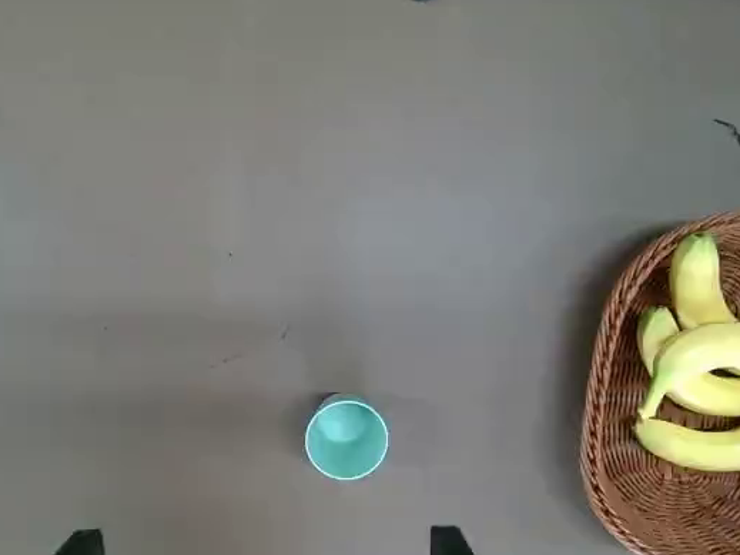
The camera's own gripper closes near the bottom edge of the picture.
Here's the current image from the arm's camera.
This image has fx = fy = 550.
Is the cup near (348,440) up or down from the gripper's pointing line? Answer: down
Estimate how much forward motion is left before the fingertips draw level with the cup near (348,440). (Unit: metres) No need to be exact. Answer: 0.42
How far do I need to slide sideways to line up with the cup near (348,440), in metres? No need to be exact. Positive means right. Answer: +0.06
